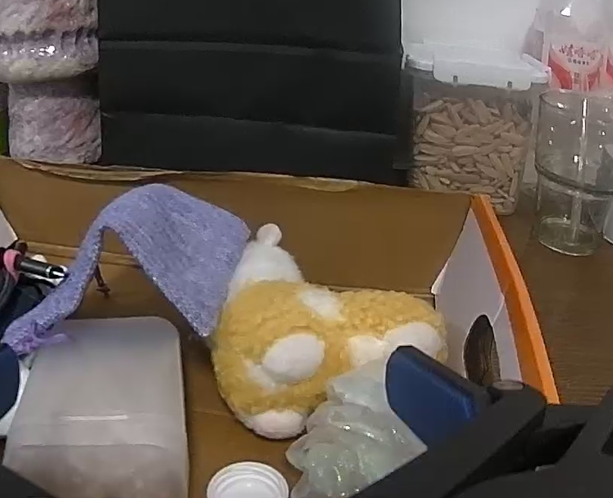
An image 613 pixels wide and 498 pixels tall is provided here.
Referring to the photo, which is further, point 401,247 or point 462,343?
point 401,247

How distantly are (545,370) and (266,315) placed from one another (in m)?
0.11

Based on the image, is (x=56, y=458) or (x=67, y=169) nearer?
(x=56, y=458)

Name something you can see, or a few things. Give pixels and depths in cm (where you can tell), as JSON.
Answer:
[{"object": "seed jar", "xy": [469, 132], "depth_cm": 42.6}, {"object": "small white-capped bottle", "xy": [246, 483]}, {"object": "yellow plush toy", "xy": [324, 328], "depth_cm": 22.0}, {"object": "translucent case", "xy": [104, 403], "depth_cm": 19.1}, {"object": "orange-rimmed cardboard box", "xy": [510, 275], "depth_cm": 23.0}, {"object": "glass", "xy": [581, 169]}]

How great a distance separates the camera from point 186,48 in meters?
0.43

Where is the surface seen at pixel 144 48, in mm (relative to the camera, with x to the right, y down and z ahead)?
(-131, -167, 433)

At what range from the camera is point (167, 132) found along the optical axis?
1.507 ft

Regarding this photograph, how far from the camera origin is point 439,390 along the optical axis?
0.11 meters

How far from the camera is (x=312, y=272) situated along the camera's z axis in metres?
0.34

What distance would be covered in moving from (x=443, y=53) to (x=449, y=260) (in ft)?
0.65

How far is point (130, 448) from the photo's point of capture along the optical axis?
0.18 meters

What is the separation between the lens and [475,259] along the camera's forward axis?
0.28m

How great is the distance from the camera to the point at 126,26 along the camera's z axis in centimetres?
42.7

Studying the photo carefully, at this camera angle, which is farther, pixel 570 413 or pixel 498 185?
pixel 498 185

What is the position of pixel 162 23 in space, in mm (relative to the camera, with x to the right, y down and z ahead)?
(-113, -184, 422)

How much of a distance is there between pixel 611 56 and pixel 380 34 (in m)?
0.23

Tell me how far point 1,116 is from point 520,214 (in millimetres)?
522

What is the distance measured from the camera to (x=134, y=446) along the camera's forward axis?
17.7 centimetres
